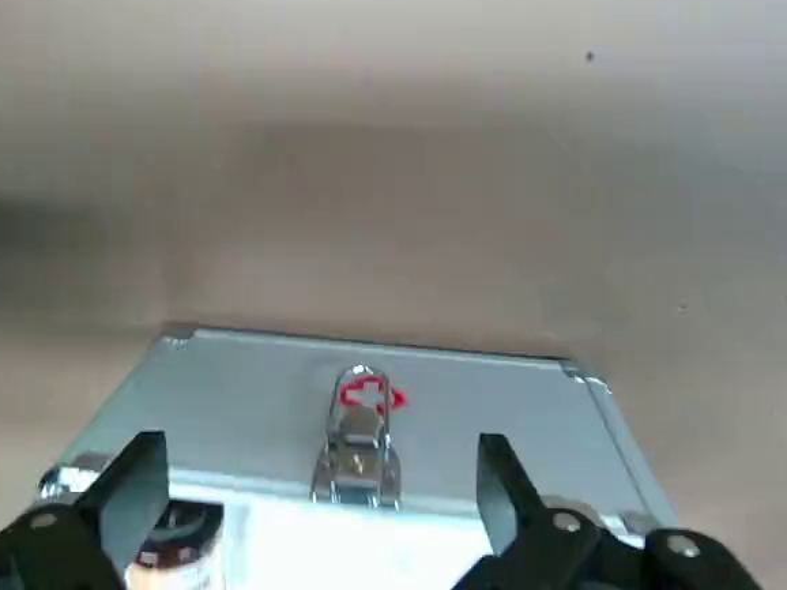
Input: My fingers vs the latch seen at (360, 438): how far apart, left to right?
Output: right: 10mm
Input: Is the latch seen at (360, 438) beyond where the jaws end up after a 25mm advance along their pointing direction? (yes/no)
Output: yes
